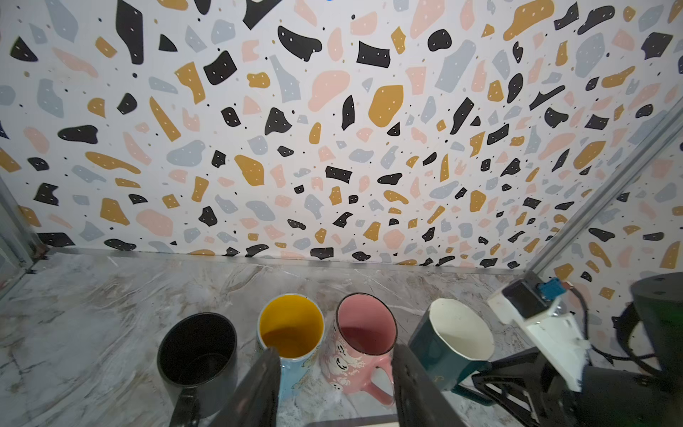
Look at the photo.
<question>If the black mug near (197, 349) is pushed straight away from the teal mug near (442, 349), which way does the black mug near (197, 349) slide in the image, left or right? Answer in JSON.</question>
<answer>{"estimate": "left"}</answer>
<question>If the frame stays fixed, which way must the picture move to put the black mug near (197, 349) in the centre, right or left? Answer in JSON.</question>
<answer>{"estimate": "right"}</answer>
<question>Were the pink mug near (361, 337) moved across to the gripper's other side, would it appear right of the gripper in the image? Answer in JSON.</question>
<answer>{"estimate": "no"}</answer>
